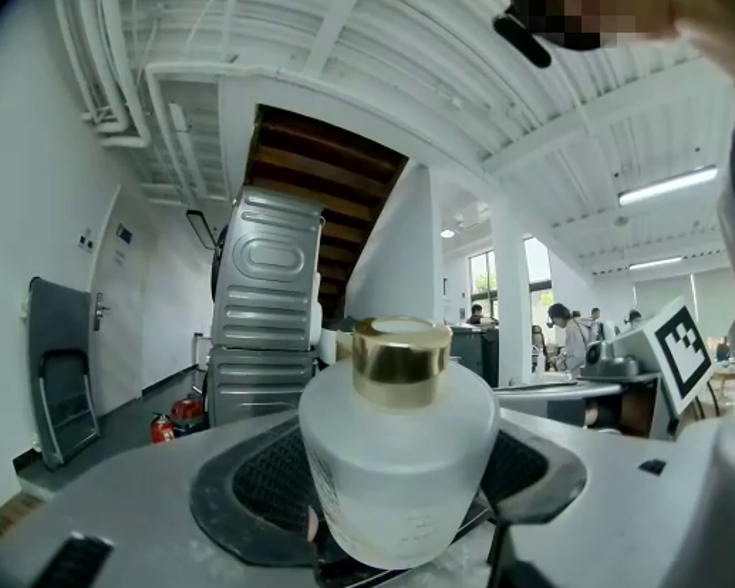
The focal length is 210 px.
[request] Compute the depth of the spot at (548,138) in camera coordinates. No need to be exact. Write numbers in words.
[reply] One hundred twelve centimetres
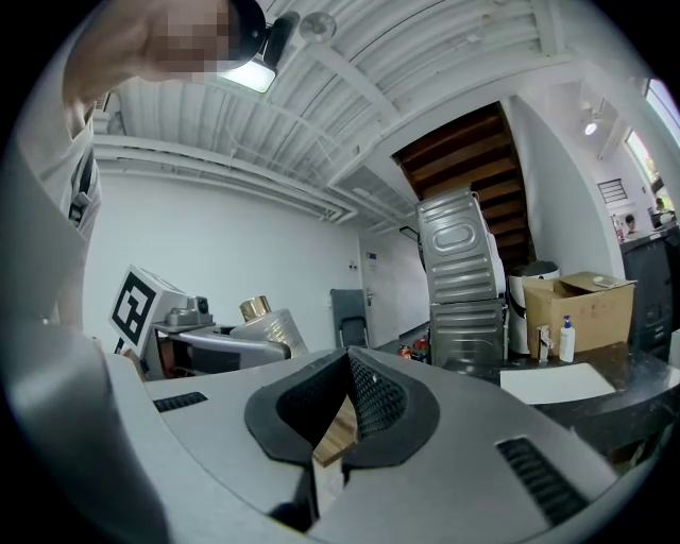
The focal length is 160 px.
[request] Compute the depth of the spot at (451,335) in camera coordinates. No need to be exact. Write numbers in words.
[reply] Ninety-four centimetres
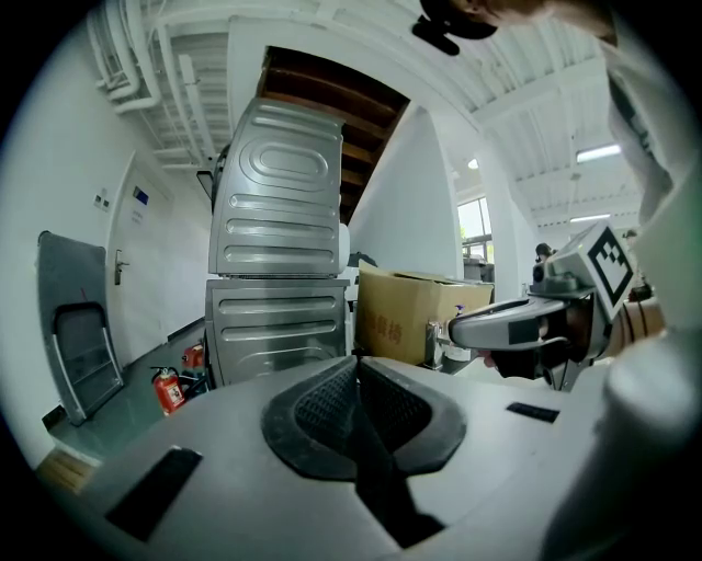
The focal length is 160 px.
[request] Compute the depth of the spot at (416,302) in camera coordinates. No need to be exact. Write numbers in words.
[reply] Fifty-eight centimetres
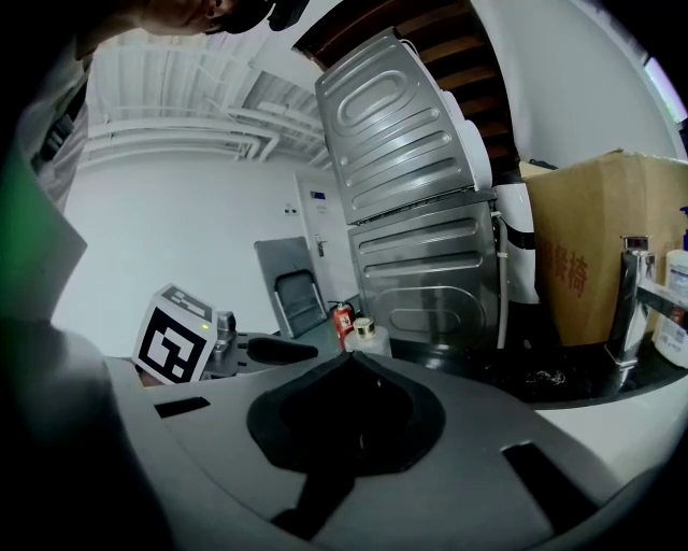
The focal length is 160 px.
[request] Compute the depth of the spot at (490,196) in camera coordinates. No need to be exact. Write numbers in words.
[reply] Thirty-two centimetres
